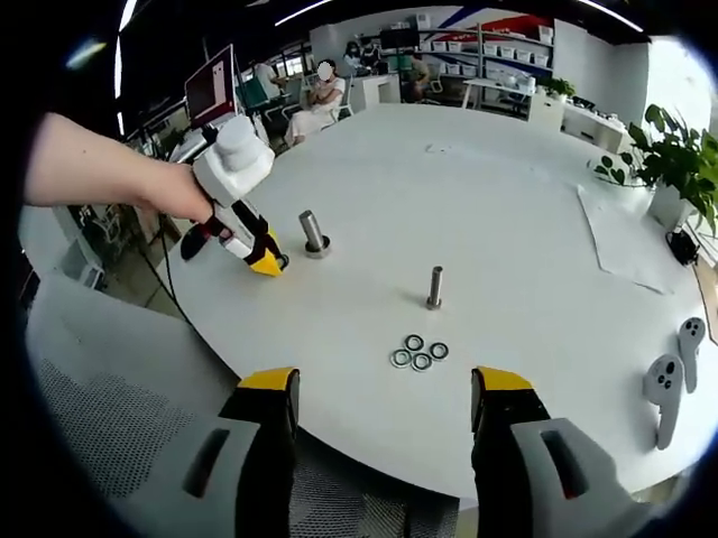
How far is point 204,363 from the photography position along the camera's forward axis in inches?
9.44

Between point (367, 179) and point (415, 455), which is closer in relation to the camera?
point (415, 455)

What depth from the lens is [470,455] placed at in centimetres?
14.3

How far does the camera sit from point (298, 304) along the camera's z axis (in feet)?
0.900

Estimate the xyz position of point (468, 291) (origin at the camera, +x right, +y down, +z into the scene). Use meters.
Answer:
(0.105, 0.029, 0.256)

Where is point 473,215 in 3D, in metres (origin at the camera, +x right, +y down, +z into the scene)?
(0.151, -0.079, 0.341)

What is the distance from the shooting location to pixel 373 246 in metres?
0.323

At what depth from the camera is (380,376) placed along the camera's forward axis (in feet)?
0.682

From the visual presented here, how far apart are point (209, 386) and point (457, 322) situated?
0.318 metres

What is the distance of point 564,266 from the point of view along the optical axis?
0.255 meters

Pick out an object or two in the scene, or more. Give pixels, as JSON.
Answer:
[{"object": "potted plant", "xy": [673, 168]}]

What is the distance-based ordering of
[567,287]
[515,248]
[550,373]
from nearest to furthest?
1. [550,373]
2. [567,287]
3. [515,248]

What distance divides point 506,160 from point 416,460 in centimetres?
59.2

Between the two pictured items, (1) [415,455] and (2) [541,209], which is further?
(2) [541,209]

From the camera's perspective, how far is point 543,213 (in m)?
0.328

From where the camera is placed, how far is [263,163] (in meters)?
0.195

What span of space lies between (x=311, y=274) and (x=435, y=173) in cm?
31.5

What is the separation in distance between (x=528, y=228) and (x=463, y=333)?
0.214 metres
